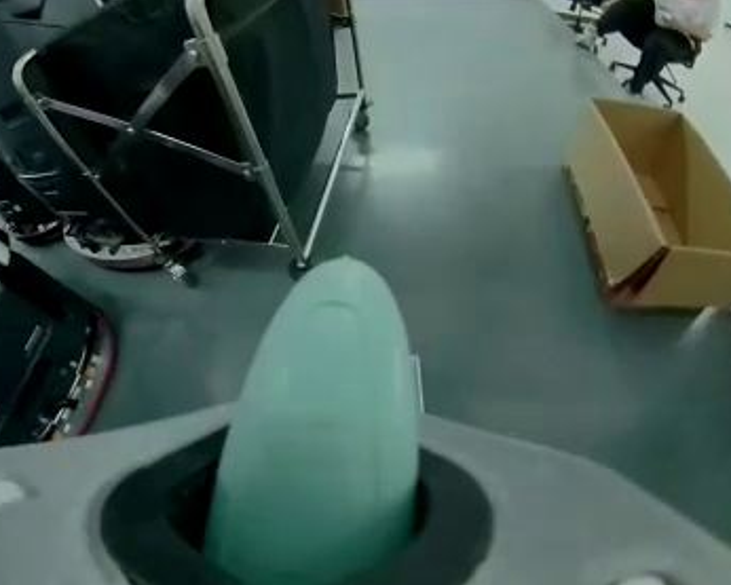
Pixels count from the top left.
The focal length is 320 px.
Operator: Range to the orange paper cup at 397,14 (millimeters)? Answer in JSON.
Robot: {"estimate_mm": null}
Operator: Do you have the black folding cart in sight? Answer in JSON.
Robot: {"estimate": true}
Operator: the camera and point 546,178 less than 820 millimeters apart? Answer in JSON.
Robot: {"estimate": false}
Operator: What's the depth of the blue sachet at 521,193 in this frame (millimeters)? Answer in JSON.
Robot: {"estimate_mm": null}
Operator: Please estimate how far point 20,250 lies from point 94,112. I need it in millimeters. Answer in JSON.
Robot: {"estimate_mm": 1408}
